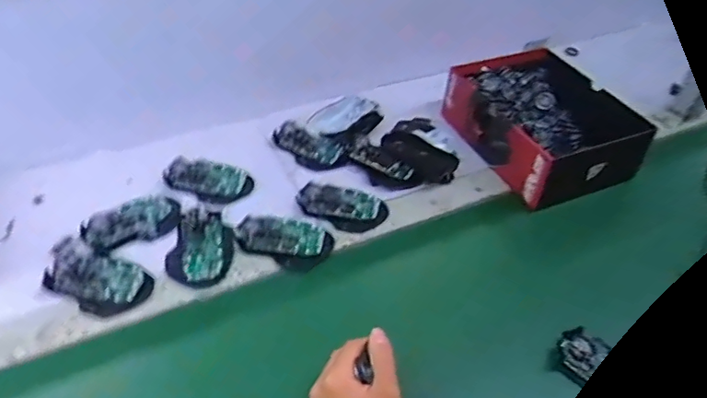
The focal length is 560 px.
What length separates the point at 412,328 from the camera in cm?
72.6

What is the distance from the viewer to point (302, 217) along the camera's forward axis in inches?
27.86

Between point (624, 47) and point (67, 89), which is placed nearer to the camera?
point (67, 89)

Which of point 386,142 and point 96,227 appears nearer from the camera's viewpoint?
point 96,227

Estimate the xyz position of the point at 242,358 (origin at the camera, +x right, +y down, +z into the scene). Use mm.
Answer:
(-117, 169, 592)

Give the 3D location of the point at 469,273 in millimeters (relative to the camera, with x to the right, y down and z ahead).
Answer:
(148, 95, 715)

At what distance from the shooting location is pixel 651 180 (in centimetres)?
76.1

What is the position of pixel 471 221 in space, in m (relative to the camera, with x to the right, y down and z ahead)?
(0.149, 0.028, 0.704)

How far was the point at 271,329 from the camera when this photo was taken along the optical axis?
609 millimetres

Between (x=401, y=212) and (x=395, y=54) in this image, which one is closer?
(x=401, y=212)

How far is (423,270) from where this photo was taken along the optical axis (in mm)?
707

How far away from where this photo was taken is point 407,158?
0.767 meters

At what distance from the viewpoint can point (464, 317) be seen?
73.1cm

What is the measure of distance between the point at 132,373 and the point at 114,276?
4.66 inches

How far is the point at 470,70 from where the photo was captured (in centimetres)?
83.8

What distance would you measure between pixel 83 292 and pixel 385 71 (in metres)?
0.798

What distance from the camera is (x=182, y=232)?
0.677 m

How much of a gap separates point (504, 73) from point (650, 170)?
9.98 inches

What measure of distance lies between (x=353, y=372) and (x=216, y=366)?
16.8 centimetres

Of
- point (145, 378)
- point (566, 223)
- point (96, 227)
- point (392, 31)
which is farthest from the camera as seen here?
point (392, 31)

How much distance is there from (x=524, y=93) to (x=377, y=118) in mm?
257

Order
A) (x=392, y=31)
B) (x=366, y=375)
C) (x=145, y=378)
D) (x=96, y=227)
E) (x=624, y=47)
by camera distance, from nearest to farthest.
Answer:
(x=366, y=375), (x=145, y=378), (x=96, y=227), (x=624, y=47), (x=392, y=31)

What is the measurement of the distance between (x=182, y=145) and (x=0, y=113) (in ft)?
0.783
